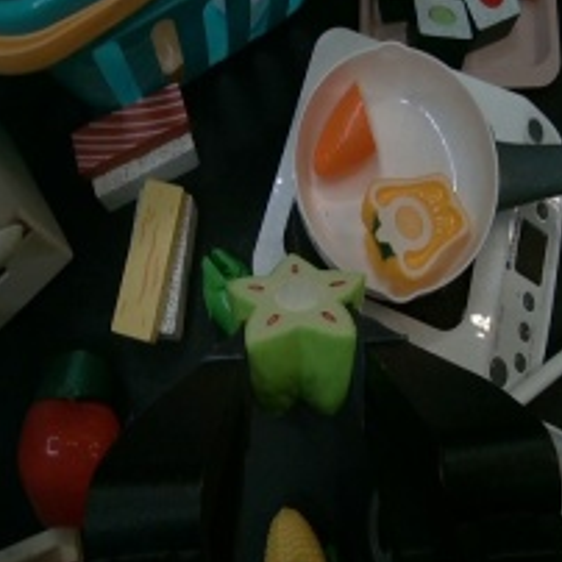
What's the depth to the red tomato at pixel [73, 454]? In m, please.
About 0.24 meters from the camera.
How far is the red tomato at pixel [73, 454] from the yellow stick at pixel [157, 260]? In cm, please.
Approximately 10 centimeters.
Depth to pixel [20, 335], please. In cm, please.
I'd estimate 30 centimeters.
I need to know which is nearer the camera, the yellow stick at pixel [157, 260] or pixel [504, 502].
Pixel [504, 502], by the look of it.
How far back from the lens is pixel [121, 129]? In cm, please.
It's about 30 centimeters away.
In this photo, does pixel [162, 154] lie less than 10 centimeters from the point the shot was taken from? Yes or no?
No
